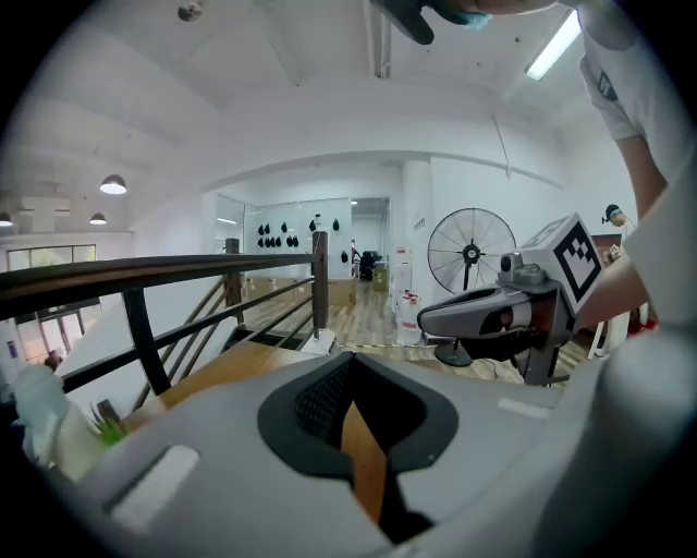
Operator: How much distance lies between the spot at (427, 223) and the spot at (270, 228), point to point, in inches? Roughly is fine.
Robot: 141 inches
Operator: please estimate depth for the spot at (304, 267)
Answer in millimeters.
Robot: 3636 millimeters
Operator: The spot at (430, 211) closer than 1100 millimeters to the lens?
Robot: Nope
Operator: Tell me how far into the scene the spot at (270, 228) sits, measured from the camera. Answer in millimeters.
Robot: 3791 millimeters
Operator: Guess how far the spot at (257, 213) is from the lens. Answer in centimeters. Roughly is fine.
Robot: 381 centimeters
